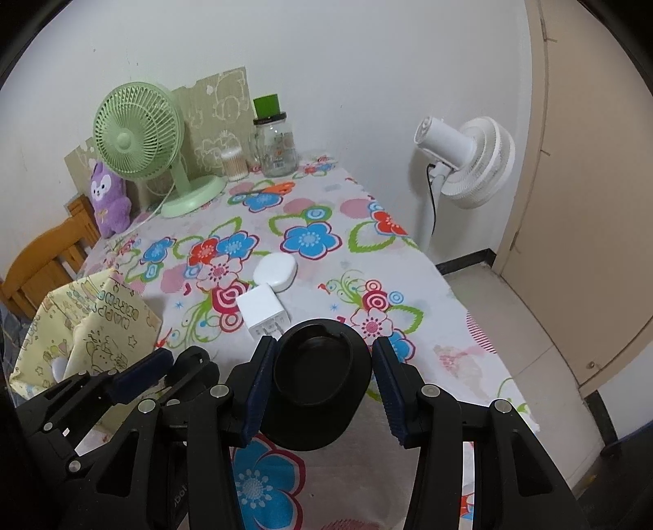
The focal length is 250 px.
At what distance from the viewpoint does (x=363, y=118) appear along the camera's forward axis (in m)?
0.591

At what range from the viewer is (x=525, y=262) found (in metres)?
0.930

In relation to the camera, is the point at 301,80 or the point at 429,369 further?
the point at 301,80

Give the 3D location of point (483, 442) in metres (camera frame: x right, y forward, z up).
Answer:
(0.053, 0.058, -0.054)

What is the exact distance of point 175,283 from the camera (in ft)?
1.014

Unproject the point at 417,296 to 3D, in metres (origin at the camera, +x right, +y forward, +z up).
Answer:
(0.096, 0.246, -0.017)

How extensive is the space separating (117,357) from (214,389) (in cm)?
18.8

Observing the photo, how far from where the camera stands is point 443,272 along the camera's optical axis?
118.8 cm

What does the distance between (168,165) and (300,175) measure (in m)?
0.280

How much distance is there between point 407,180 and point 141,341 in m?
0.828

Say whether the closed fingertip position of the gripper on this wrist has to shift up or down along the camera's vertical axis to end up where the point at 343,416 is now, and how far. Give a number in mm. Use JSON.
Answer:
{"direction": "down", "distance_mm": 26}

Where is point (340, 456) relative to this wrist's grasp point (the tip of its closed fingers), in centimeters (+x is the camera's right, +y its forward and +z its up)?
(1.1, 2.2, -9.3)

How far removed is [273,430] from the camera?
0.102 metres

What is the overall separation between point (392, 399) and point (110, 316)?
24.6cm

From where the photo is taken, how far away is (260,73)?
17.54 inches

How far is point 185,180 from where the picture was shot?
48.3 centimetres

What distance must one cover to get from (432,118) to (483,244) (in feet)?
2.790

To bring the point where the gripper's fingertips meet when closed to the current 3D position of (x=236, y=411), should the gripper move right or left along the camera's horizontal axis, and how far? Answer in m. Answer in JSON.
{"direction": "left", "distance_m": 0.029}

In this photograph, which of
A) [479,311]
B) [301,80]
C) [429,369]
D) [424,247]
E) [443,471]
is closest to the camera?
[443,471]

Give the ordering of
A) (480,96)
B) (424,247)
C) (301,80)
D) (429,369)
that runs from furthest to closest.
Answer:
1. (424,247)
2. (480,96)
3. (301,80)
4. (429,369)

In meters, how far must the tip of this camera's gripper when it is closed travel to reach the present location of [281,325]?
0.112

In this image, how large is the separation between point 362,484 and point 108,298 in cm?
27.1

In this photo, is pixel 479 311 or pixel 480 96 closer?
pixel 480 96

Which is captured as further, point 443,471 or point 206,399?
point 206,399

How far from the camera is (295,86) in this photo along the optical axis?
0.492 meters

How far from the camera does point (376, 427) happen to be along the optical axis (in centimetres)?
16.3

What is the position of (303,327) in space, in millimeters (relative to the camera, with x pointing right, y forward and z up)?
(-10, 121, -23)
